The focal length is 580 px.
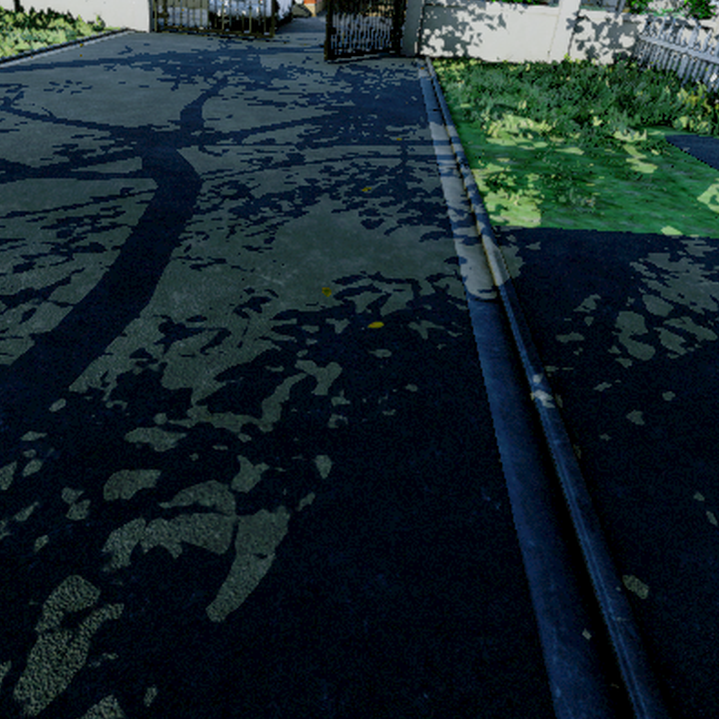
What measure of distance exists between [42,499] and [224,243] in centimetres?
231

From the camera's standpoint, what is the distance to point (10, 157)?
16.3ft

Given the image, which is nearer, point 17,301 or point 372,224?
point 17,301

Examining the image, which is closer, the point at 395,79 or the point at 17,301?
the point at 17,301

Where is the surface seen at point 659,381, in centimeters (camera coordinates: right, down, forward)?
(157, 8, 326)

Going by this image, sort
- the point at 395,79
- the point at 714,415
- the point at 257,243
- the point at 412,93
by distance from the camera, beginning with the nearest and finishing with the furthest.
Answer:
the point at 714,415 < the point at 257,243 < the point at 412,93 < the point at 395,79

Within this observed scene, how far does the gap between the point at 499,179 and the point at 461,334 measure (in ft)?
9.90

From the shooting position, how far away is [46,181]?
4.60 m

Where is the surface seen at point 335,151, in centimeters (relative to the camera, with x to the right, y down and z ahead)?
(-26, -228, 608)

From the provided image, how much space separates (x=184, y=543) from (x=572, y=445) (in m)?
1.75

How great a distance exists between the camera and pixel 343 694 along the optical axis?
1.86 m

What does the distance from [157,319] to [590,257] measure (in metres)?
3.16

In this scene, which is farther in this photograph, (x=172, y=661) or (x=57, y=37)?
(x=57, y=37)

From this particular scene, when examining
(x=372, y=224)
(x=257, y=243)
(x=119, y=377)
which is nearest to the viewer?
(x=119, y=377)

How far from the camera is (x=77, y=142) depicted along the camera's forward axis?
5.48 m

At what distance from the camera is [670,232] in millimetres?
4918

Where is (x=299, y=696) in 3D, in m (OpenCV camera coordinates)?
(-0.18, 0.95, 1.83)

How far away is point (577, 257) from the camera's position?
443 centimetres

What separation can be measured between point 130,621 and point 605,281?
356 cm

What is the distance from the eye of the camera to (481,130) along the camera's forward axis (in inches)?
293

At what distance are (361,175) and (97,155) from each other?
257 centimetres

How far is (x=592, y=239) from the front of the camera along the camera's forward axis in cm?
471

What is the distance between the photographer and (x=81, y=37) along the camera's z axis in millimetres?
10696
